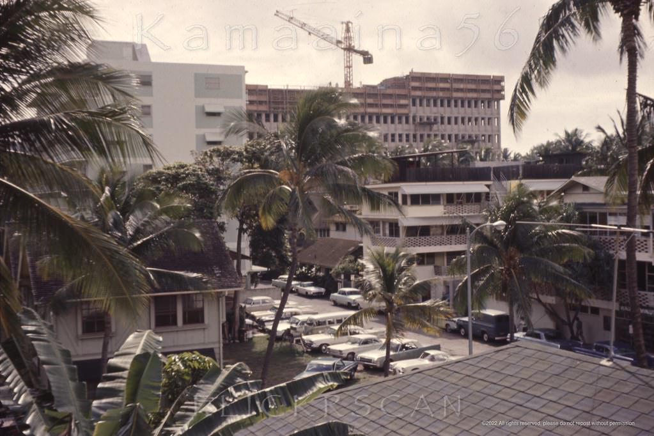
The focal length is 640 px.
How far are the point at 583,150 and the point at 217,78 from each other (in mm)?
28381

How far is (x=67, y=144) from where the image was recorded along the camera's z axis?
861cm

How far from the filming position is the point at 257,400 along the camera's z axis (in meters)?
6.77

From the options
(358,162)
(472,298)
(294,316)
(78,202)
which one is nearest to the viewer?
(78,202)

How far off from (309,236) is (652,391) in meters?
13.1

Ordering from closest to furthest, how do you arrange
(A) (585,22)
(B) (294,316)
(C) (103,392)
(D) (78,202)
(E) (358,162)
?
(C) (103,392)
(D) (78,202)
(A) (585,22)
(E) (358,162)
(B) (294,316)

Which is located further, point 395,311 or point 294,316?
point 294,316

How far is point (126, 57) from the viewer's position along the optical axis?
4859cm

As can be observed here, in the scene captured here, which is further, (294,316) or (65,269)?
(294,316)

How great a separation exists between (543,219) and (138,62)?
109ft

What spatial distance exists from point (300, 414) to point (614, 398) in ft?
13.4

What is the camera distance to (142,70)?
1852 inches

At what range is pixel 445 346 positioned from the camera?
3164cm

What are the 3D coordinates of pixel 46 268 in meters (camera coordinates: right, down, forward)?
(-7.10, 1.27, 16.09)

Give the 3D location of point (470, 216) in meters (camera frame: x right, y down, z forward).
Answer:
(9.09, -0.10, 40.38)

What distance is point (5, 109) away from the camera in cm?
834

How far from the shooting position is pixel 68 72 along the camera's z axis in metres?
8.51

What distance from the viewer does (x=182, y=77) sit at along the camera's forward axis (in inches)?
1892

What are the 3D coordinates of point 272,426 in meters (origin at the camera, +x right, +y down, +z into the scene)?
(-0.73, 2.82, 8.58)

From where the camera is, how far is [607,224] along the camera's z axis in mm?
30141

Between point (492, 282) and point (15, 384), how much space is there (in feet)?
64.6

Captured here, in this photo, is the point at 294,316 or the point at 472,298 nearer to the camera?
the point at 472,298

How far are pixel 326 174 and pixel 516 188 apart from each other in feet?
29.0
